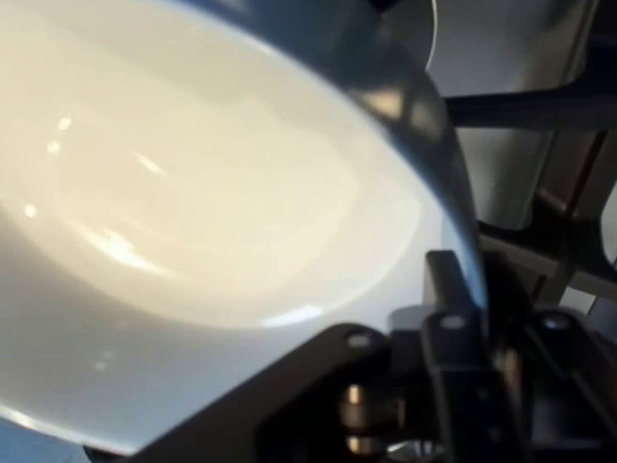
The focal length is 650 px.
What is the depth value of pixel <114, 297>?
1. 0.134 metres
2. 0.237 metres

2.

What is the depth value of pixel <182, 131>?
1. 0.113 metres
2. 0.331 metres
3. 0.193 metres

3.

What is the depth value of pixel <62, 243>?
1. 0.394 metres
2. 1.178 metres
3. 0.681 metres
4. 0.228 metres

4.

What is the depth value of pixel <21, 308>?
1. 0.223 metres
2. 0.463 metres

1.

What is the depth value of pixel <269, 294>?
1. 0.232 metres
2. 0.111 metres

1.

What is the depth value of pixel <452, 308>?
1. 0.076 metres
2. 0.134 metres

2.

